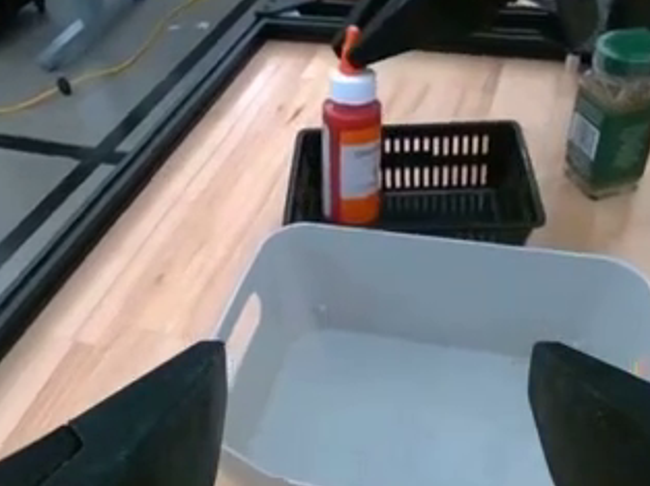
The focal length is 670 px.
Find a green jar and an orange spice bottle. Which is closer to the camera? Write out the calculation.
Green jar: at (622, 87), depth ≈ 42.5 cm
Orange spice bottle: at (350, 110), depth ≈ 37.1 cm
Depths: 37.1 < 42.5
Answer: orange spice bottle
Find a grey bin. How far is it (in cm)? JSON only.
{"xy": [383, 458], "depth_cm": 34.6}
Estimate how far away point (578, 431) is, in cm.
9.0
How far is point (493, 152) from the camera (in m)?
0.47
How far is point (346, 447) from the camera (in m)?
0.35
